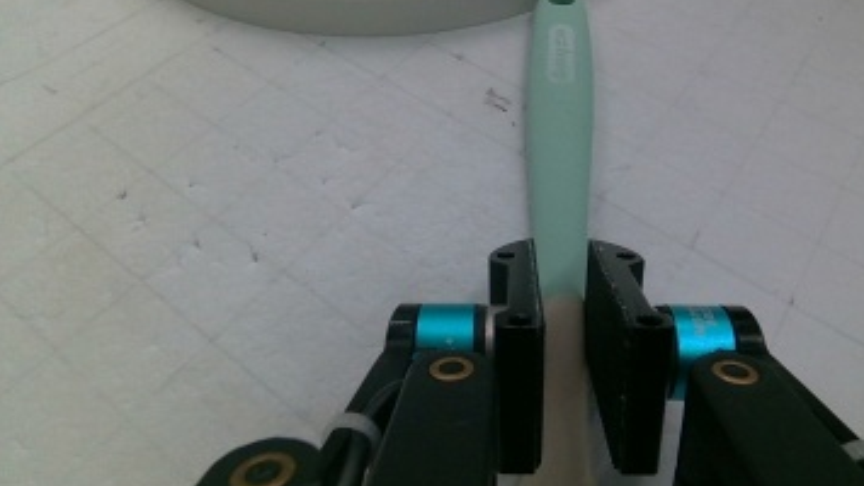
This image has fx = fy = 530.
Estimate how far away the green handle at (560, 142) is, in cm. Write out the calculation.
True span ≈ 1.5 cm
Edges: (527, 142), (590, 142)
Apparent span = 590 − 527 = 63 px
Distance from the camera = focal length × true span ÷ apparent span = 530 × 1.5 ÷ 63 = 12.6 cm
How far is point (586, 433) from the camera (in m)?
0.087
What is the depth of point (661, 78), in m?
0.149
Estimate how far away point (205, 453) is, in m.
0.096
